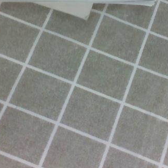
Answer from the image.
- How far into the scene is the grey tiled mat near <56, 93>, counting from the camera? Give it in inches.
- 11.4 inches
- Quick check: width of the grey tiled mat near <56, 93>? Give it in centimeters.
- 4.4 centimeters
